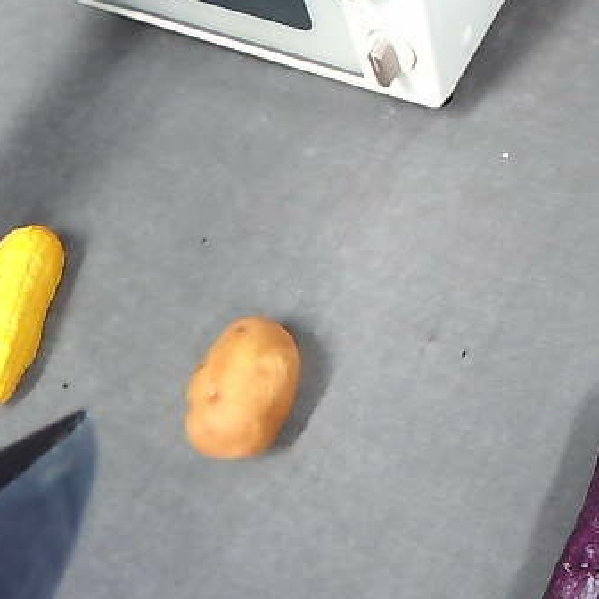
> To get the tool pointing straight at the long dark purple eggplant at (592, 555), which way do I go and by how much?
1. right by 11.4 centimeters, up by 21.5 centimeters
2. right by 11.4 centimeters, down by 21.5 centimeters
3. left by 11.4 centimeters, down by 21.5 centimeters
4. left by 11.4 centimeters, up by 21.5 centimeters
2. right by 11.4 centimeters, down by 21.5 centimeters
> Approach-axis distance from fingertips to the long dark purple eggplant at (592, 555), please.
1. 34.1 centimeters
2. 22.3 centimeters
2. 22.3 centimeters
